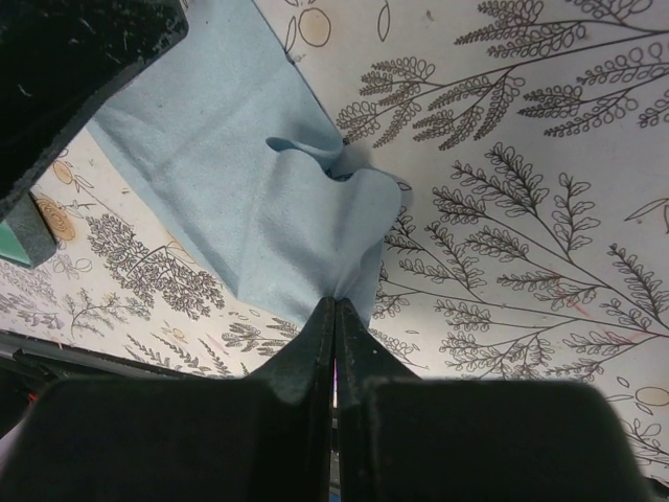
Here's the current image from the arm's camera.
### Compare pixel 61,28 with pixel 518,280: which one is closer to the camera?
pixel 61,28

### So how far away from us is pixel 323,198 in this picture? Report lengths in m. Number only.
0.130

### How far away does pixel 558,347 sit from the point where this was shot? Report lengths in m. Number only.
0.131

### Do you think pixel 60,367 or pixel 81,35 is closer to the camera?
pixel 81,35

